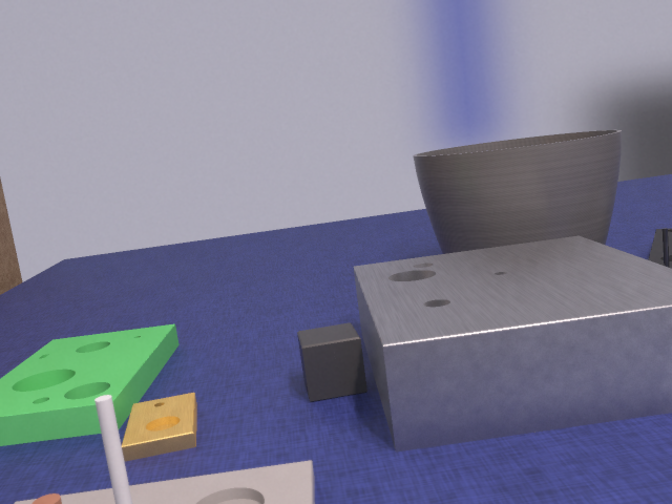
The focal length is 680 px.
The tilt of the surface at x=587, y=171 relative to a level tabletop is 82°.
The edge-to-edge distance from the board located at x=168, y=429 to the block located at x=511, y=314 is 10.6 cm.
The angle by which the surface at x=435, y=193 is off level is 81°.
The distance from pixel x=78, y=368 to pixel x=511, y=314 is 31.2 cm.
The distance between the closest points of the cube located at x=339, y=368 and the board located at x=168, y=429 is 6.9 cm.
